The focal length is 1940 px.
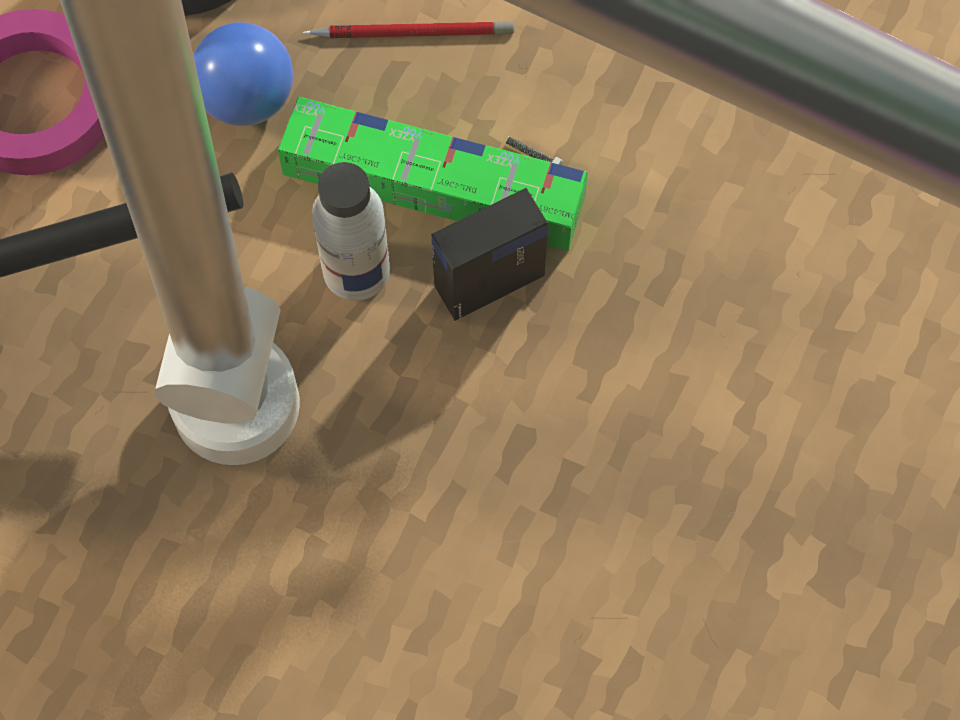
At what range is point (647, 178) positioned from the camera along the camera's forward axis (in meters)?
1.274

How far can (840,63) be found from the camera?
2.226 ft

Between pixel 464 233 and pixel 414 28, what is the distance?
0.662 feet

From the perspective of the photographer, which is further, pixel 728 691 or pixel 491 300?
pixel 491 300

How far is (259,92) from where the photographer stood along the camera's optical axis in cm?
123.8

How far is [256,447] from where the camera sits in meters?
1.179

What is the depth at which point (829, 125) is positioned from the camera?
690 mm

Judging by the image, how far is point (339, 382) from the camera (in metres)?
1.222

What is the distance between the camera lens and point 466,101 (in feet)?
4.247

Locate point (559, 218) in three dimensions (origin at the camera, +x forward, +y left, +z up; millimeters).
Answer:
(1223, -50, 89)

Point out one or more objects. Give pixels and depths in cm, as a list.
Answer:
- ball (243, 73): 123.1 cm
- pen (415, 30): 130.5 cm

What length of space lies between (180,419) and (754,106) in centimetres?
57.6

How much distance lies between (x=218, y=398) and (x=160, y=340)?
144 mm

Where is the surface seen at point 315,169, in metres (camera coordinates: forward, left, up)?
(1.251, 0.106, 0.123)

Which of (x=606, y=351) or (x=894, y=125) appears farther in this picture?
(x=606, y=351)

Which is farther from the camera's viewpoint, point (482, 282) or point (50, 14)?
point (50, 14)

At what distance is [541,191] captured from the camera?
4.036ft

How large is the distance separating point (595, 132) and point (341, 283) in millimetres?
204
